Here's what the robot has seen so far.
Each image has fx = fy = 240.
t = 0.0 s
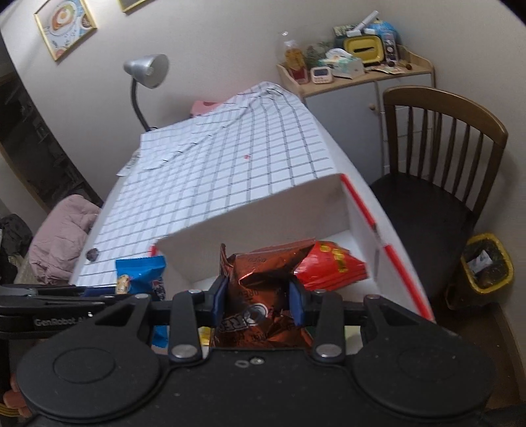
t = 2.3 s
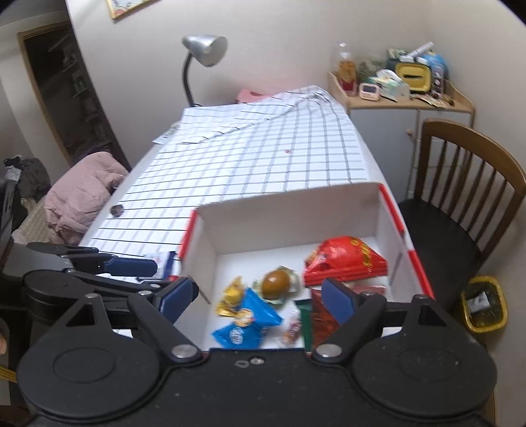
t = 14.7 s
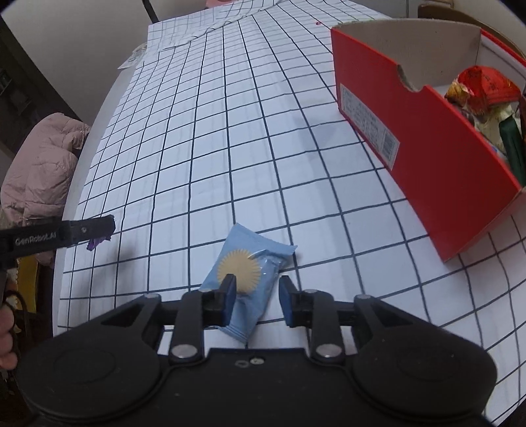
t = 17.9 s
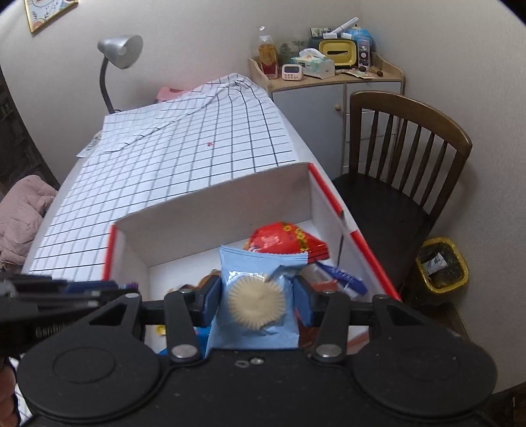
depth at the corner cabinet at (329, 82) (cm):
76.6
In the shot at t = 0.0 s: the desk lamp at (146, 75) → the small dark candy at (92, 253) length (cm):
61.1
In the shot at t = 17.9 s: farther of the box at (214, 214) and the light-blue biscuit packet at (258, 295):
box
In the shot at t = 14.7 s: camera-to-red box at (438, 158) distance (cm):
12.6
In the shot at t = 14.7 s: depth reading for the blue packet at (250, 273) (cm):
18.5
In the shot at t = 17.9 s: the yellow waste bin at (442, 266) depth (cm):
77.4
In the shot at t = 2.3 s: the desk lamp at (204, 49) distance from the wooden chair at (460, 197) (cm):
110.1
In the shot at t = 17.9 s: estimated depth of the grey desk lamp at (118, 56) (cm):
57.6
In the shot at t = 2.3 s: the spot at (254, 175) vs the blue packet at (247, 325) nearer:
blue packet at (247, 325)
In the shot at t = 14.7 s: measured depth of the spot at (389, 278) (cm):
16.7
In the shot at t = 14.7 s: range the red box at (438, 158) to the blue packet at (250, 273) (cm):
16.0
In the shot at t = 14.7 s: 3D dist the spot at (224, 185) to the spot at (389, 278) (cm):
17.7
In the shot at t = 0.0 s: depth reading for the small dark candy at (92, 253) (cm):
54.8
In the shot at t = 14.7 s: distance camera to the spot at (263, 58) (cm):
36.6
